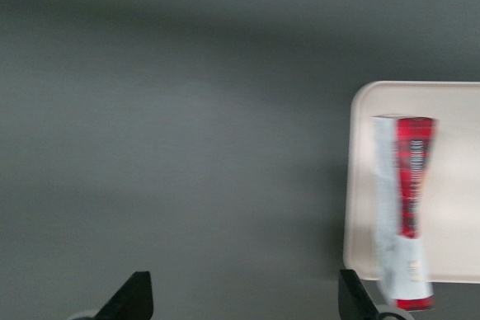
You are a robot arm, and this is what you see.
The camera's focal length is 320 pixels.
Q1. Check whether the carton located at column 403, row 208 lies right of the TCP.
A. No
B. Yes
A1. B

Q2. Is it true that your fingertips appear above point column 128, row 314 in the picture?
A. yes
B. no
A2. A

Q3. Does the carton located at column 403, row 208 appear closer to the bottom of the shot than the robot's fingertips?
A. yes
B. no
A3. B

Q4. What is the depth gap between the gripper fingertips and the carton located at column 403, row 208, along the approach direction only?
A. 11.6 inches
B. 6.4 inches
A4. B

